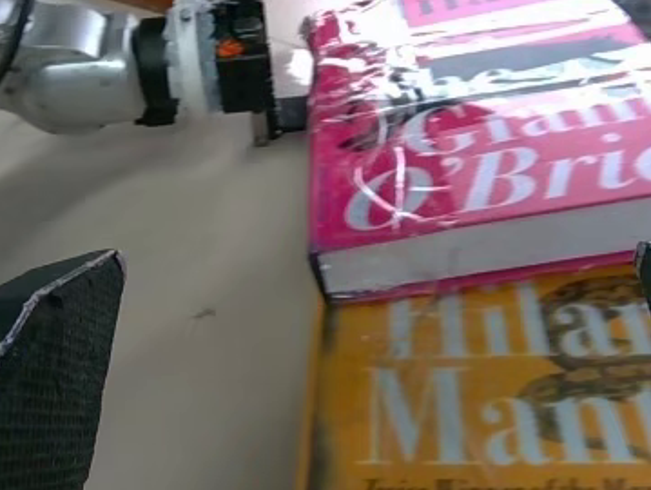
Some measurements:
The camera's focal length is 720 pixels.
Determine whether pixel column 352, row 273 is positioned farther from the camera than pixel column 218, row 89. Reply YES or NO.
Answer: NO.
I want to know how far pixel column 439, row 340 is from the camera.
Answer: 9.7 inches.
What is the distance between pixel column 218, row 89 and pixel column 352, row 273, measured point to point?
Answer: 5.6 inches.
